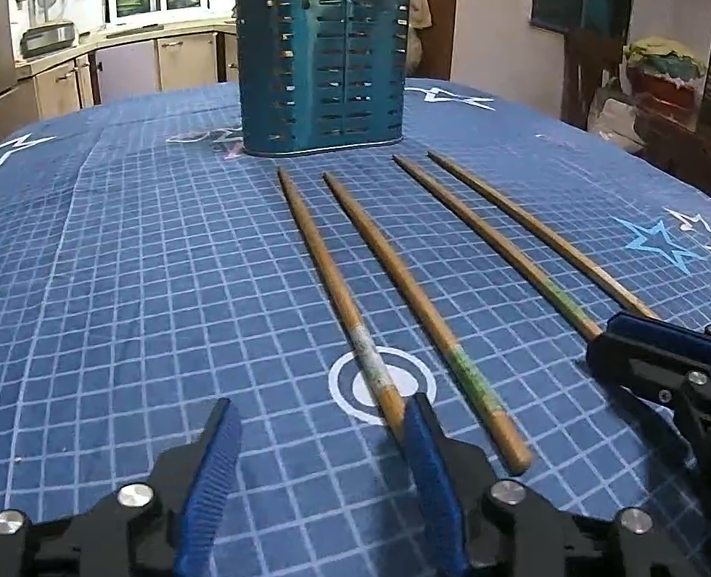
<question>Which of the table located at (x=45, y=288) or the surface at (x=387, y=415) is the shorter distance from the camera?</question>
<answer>the surface at (x=387, y=415)</answer>
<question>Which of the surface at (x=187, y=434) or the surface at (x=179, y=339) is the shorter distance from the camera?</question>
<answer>the surface at (x=187, y=434)</answer>
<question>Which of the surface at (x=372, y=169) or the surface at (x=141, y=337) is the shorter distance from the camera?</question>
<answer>the surface at (x=141, y=337)</answer>
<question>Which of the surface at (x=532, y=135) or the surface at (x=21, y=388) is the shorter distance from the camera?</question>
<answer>the surface at (x=21, y=388)</answer>
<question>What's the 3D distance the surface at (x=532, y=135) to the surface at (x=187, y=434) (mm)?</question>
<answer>about 472 mm</answer>
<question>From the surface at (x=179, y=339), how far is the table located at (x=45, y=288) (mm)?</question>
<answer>about 91 mm</answer>
